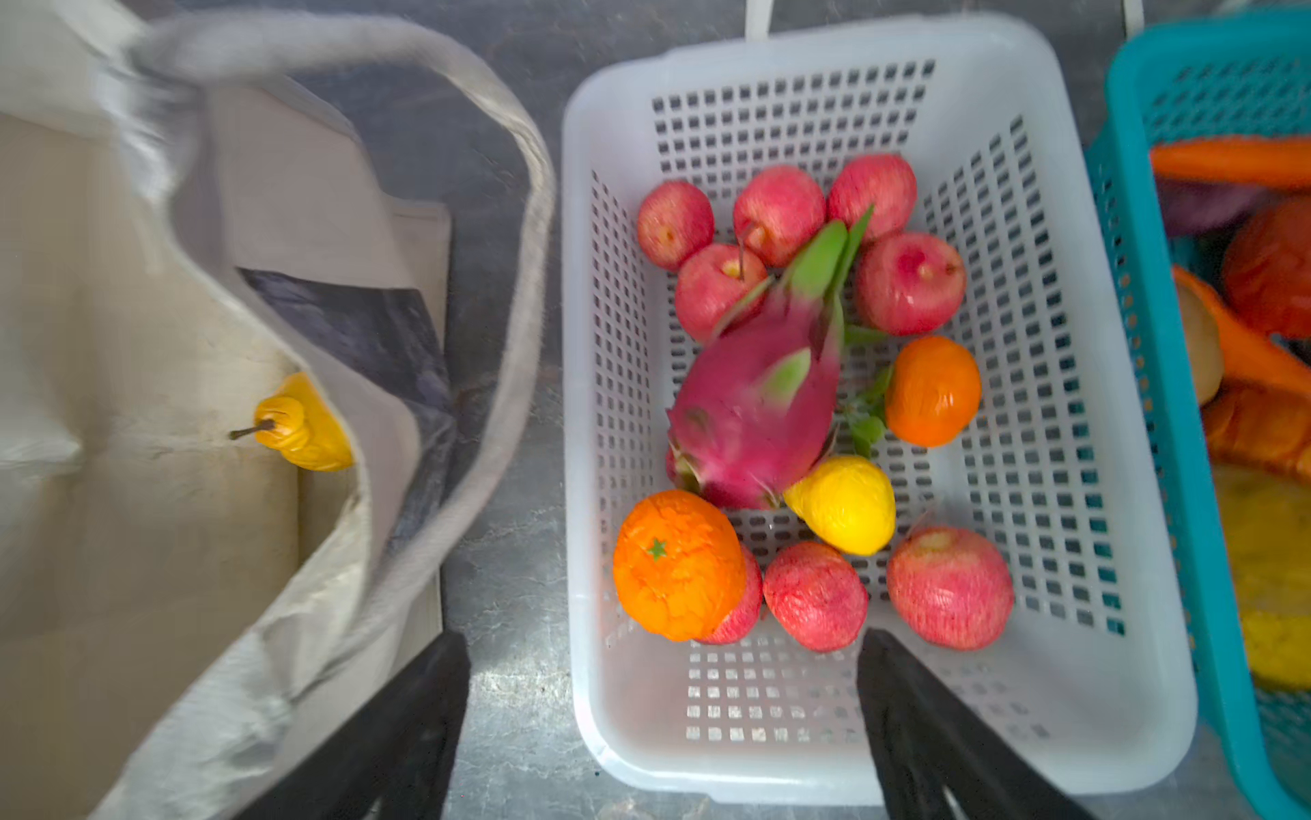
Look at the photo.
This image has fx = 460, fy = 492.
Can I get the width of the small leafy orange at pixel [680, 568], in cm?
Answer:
6.4 cm, roughly.
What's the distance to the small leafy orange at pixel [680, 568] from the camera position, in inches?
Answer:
Approximately 8.3 in.
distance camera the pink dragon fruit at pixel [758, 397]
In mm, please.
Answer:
The pink dragon fruit at pixel [758, 397] sits about 229 mm away.
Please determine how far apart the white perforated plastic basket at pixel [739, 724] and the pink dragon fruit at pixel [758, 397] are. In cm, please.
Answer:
I'd say 14.8 cm.
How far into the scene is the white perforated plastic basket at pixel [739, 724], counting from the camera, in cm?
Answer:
22.1 cm, roughly.
